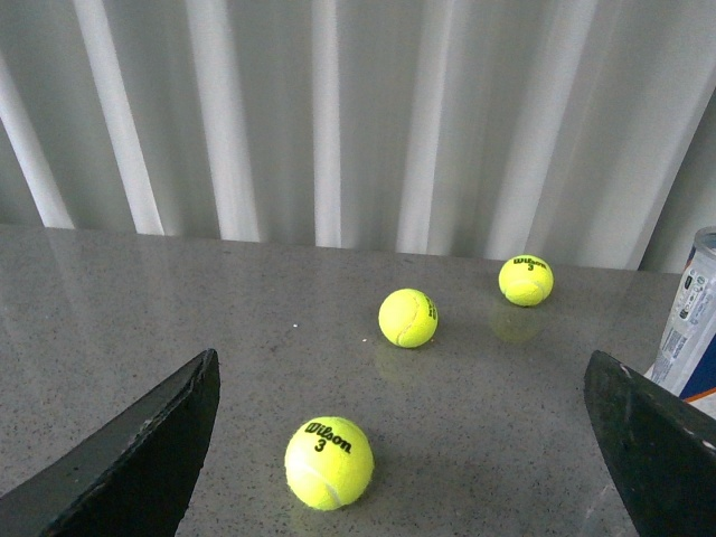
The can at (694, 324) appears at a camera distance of 33 cm.
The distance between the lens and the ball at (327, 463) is 32 cm.
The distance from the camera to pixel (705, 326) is 32 cm.
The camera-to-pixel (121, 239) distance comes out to 70 cm.
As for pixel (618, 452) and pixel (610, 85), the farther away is pixel (610, 85).
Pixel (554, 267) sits 71 cm from the camera.
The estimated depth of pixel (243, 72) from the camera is 58 cm.
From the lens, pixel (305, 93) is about 60 cm away.
